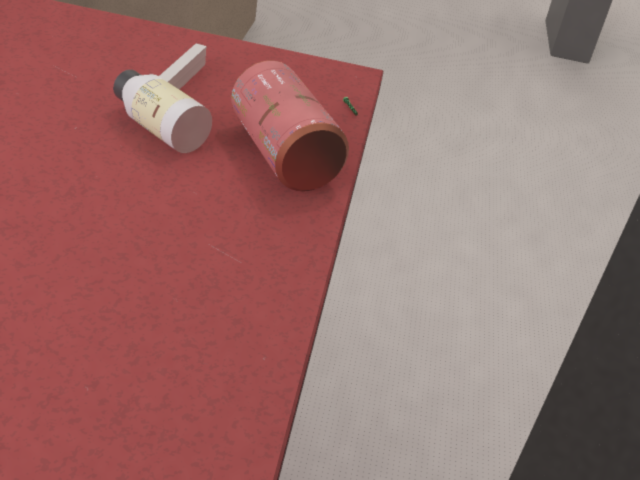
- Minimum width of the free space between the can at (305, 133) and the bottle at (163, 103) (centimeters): 3
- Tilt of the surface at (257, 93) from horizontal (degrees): 48
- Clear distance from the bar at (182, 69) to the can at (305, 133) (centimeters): 7
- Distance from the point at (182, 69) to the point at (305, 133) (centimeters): 21
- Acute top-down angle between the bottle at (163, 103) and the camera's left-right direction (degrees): 44
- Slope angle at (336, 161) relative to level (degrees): 90
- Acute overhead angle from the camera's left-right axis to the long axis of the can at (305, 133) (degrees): 67
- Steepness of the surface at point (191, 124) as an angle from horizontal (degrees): 90
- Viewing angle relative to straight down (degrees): 54
